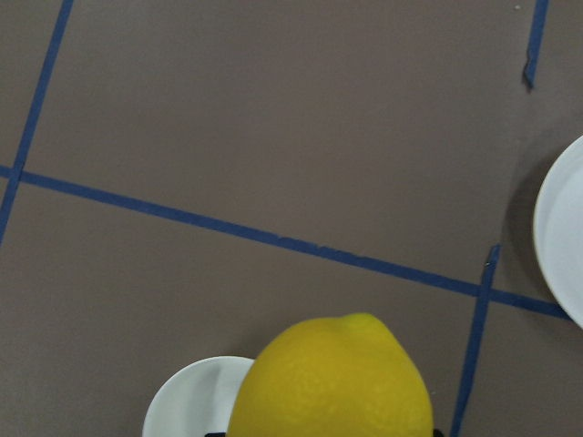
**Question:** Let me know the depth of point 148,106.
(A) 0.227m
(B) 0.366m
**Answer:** B

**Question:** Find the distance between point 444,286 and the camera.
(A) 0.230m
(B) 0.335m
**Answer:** B

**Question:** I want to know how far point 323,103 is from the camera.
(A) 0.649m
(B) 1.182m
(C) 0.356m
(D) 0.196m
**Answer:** C

